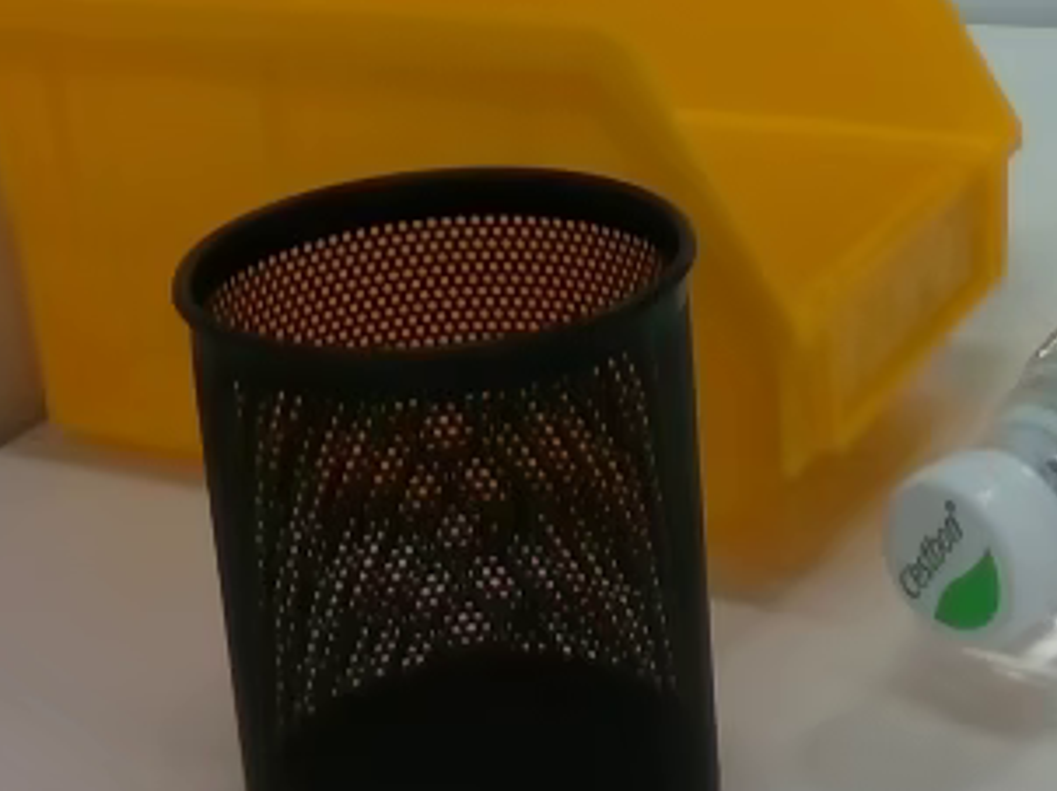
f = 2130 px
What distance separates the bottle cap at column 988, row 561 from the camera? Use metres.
About 0.370m

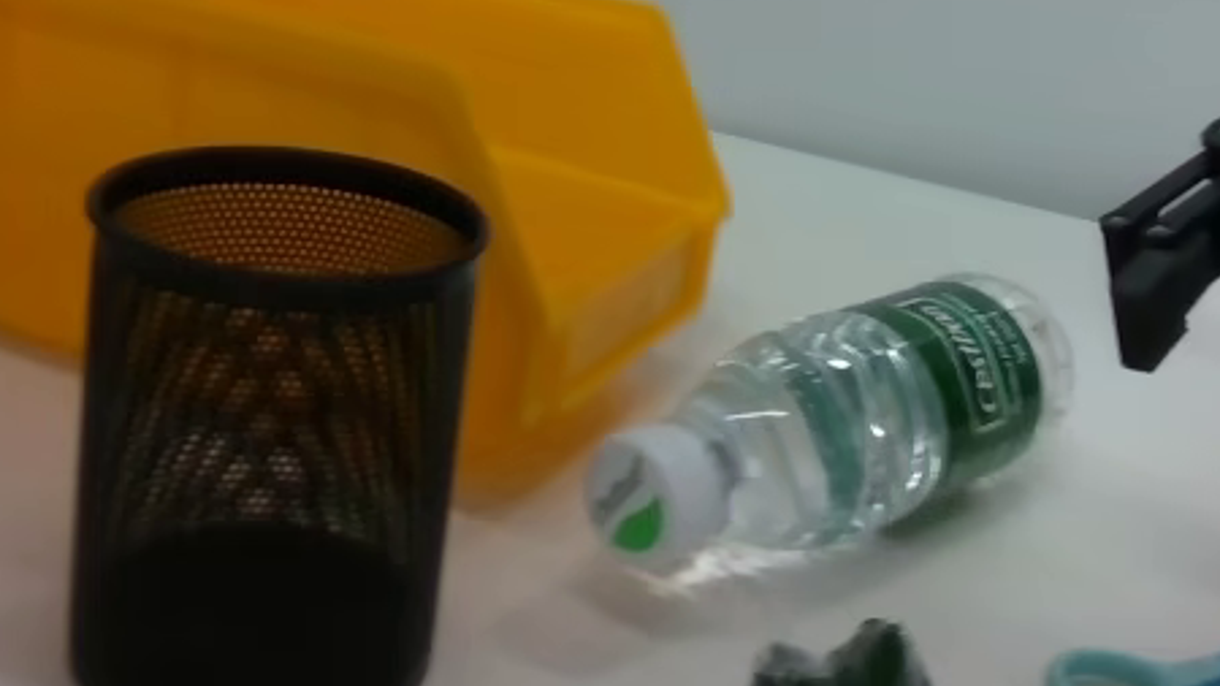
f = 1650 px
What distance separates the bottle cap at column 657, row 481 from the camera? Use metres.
About 0.388m

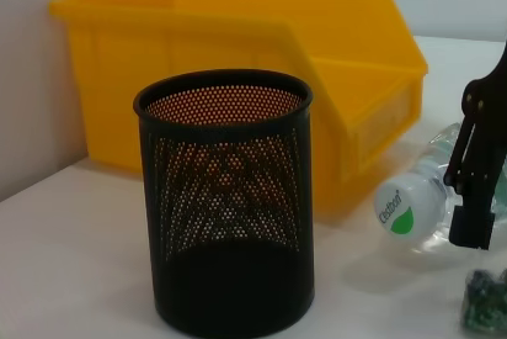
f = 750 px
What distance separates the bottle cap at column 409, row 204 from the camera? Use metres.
About 0.376m

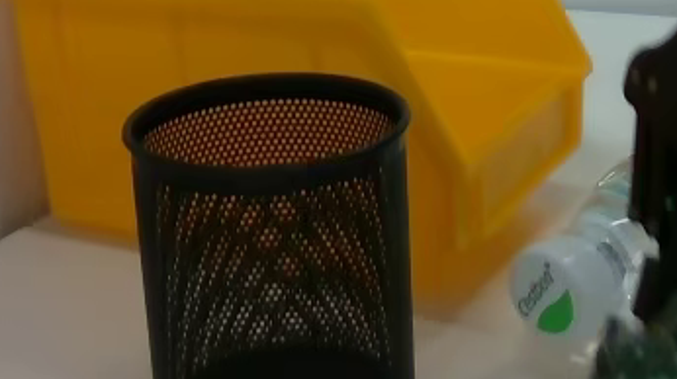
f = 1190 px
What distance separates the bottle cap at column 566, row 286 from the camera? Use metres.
About 0.374m

